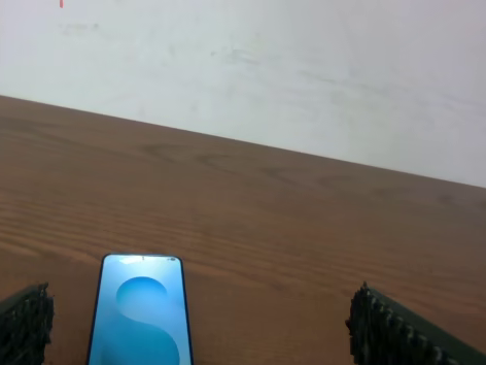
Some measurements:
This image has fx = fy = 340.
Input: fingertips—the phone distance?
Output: 18.5 centimetres
